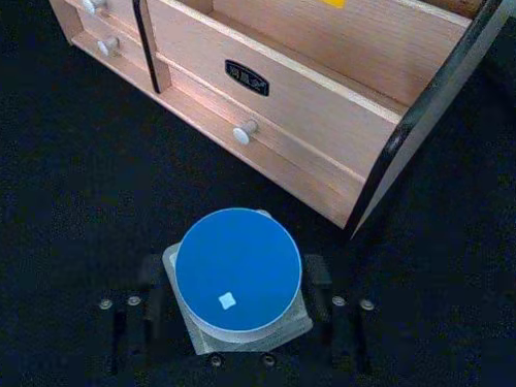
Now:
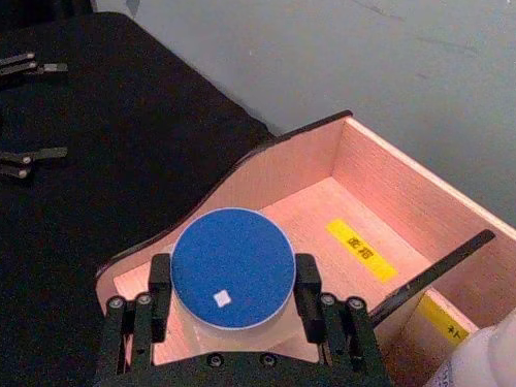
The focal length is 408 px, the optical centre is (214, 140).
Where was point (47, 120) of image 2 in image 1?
out of view
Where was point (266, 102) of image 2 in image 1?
out of view
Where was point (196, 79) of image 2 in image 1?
out of view
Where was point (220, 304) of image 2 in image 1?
moved
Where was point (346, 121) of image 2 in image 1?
out of view
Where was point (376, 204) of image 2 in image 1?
out of view
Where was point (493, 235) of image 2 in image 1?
out of view
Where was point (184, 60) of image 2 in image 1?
out of view
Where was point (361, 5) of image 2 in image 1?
out of view
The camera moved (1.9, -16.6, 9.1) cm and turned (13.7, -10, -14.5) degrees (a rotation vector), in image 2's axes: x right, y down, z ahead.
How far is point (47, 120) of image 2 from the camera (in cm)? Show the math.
Same point in image 1: out of view, so can't triangulate
Depth: about 50.9 cm
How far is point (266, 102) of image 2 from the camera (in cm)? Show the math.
Same point in image 1: out of view, so can't triangulate
Depth: about 48.9 cm
